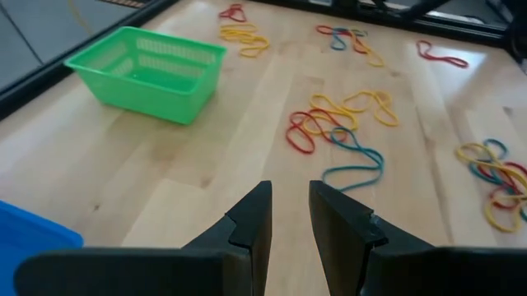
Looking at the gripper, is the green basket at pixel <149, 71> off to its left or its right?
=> left
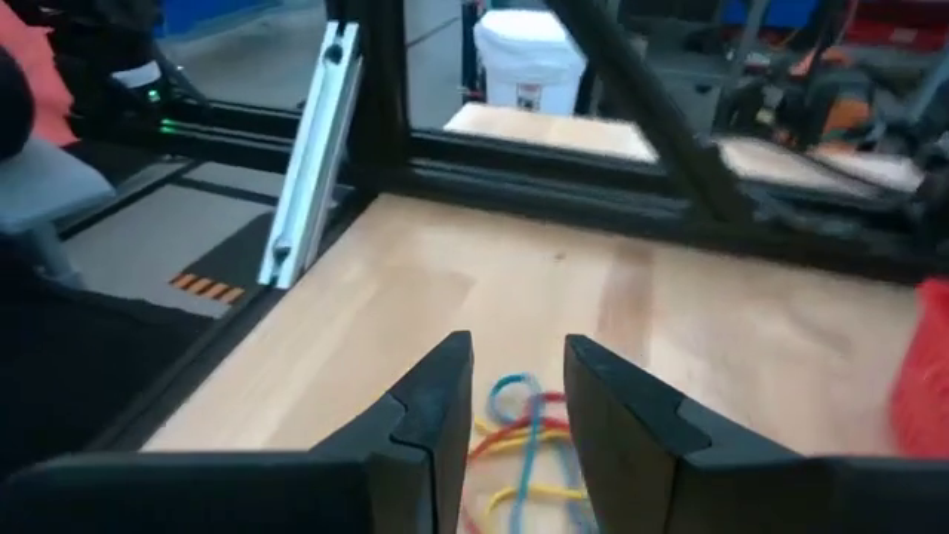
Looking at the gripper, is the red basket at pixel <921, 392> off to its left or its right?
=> right
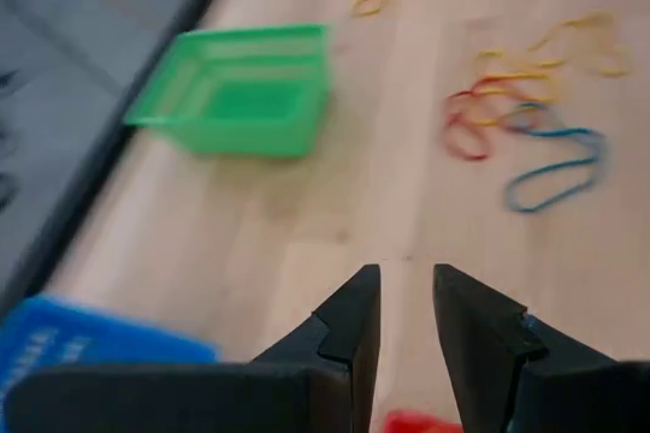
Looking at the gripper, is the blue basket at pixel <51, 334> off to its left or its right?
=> left
